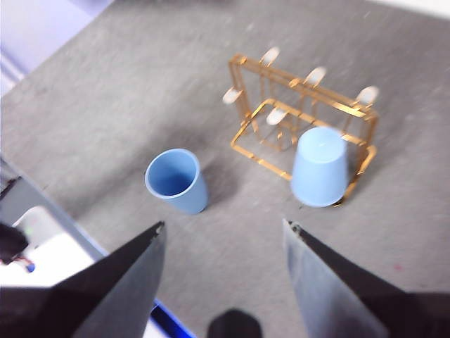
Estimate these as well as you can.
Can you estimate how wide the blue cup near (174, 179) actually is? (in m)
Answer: That'd be about 0.104 m.
